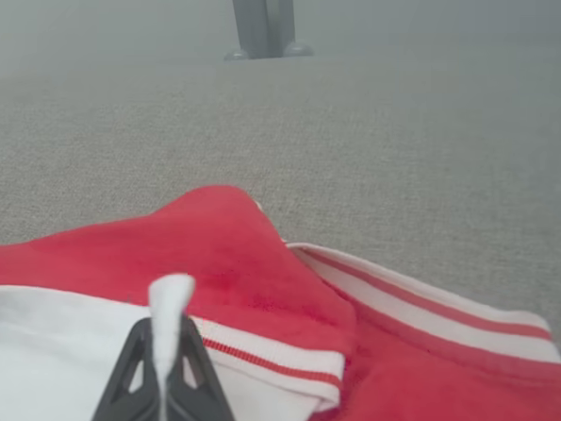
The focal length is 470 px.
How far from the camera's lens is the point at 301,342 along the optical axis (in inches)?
5.35

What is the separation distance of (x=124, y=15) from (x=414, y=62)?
0.461m

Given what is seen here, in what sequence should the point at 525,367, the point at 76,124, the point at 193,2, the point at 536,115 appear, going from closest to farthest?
1. the point at 525,367
2. the point at 536,115
3. the point at 76,124
4. the point at 193,2

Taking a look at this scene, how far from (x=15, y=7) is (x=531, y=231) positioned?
28.62 inches

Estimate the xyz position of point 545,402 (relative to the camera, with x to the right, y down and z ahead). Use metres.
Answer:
(0.067, 0.050, 0.132)

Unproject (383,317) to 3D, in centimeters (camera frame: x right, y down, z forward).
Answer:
(3.2, 3.5, 15.9)

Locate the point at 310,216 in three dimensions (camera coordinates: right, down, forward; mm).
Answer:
(12, 3, 207)

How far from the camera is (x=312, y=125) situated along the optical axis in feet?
0.871

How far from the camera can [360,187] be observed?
220mm

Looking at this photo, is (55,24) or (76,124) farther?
(55,24)

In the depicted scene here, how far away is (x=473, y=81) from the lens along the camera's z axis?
0.281 m

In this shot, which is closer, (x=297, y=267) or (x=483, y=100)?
(x=297, y=267)

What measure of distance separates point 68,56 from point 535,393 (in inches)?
28.72

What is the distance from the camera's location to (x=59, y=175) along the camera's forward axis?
0.262 meters

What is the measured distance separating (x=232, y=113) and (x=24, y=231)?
0.137 meters

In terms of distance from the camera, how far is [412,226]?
7.80 inches

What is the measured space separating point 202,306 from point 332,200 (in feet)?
0.295

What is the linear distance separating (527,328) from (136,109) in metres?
0.255

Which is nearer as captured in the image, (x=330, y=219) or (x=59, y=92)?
(x=330, y=219)

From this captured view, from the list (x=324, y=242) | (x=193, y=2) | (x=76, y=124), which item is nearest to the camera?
(x=324, y=242)

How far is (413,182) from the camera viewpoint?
0.219m

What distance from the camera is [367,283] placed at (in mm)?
163

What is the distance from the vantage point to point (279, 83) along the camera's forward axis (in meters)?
0.312
